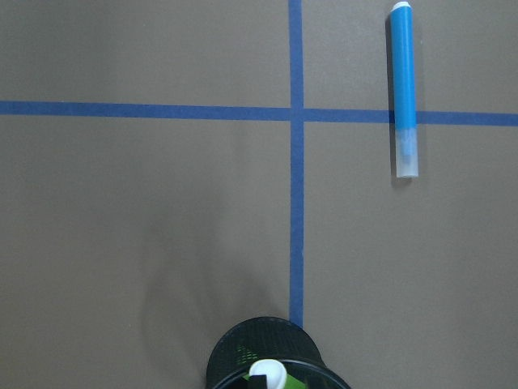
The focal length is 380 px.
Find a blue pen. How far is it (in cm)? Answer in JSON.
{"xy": [407, 168], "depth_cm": 27.5}
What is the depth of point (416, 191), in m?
0.284
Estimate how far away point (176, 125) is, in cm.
27.7
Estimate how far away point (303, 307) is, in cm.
27.2
